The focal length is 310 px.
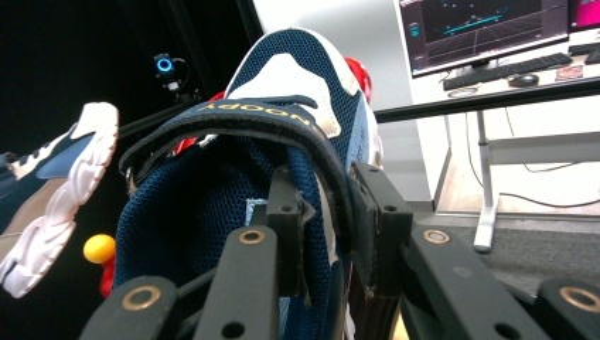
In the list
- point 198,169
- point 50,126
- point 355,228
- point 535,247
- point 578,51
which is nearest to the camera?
point 355,228

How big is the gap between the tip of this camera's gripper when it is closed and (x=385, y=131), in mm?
1676

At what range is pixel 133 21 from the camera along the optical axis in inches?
50.50

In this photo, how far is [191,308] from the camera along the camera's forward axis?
6.4 cm

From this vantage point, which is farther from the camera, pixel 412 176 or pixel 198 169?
pixel 412 176

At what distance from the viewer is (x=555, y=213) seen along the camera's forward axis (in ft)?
4.926

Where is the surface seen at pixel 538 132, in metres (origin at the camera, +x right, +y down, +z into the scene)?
(1.143, -0.177, 1.458)

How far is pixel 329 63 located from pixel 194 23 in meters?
1.554

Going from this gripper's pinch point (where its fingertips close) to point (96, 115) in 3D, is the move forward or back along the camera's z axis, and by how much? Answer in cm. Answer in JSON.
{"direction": "forward", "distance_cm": 23.3}

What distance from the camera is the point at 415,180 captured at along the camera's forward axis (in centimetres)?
177.1

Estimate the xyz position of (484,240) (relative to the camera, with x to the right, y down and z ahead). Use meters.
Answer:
(0.874, 0.333, 1.440)

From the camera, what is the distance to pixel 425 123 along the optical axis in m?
1.734

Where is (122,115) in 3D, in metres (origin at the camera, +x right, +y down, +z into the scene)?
(-0.713, -0.218, 1.235)

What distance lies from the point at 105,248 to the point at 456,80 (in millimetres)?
1469

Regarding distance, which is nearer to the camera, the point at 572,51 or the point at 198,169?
the point at 198,169

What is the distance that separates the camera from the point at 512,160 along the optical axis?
152.0cm

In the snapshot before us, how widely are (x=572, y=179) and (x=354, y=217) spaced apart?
2.160 metres

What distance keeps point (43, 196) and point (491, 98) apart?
1.028 meters

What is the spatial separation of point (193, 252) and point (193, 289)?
58mm

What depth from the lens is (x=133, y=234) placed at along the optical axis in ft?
0.311

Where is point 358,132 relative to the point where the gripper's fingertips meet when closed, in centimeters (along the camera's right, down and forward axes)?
(1.8, -2.3, 2.5)

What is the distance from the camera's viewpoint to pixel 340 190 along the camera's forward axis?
92 millimetres

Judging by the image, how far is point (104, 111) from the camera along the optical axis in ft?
1.154

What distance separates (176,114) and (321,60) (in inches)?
53.13

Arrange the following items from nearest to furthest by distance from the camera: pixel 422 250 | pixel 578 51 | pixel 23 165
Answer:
pixel 422 250 < pixel 23 165 < pixel 578 51

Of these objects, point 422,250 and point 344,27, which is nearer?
point 422,250

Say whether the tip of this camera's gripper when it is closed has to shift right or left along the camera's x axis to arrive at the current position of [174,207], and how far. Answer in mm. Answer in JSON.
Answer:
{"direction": "left", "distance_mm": 52}
